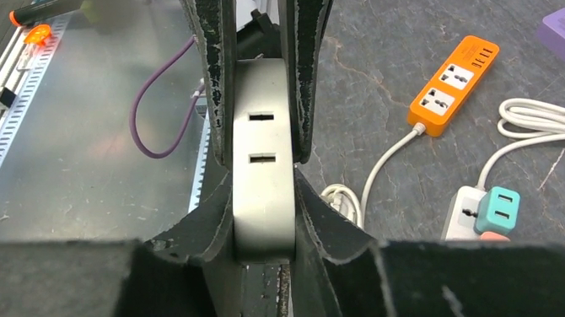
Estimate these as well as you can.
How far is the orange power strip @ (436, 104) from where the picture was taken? ~18.5in
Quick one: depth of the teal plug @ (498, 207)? ~13.8in
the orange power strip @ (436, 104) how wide ~2.0in
